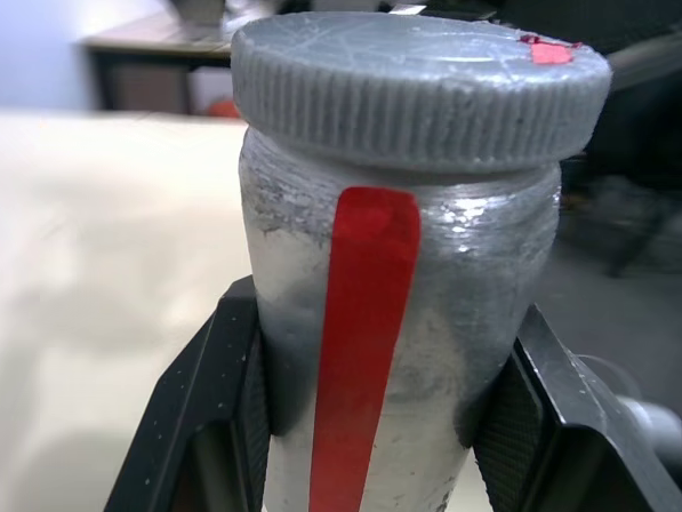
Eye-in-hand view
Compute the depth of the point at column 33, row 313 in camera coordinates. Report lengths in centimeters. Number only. 31.0
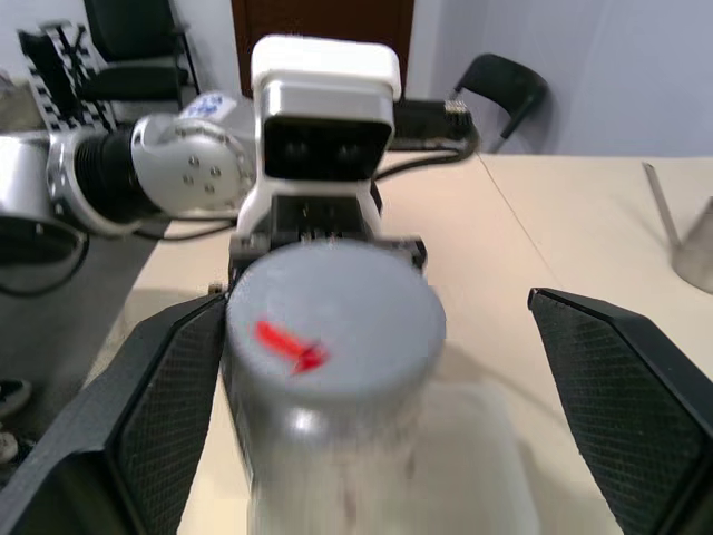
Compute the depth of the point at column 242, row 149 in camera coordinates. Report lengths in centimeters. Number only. 23.7
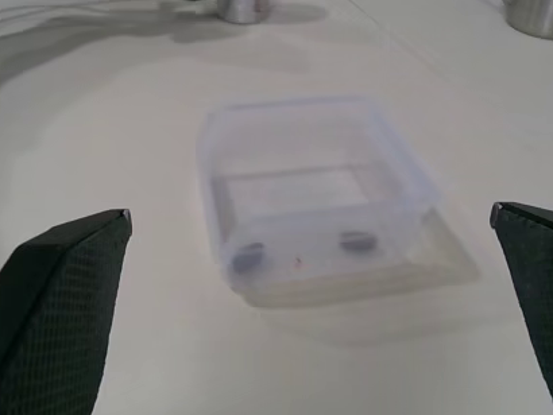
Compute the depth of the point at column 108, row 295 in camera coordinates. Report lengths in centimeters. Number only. 9.1
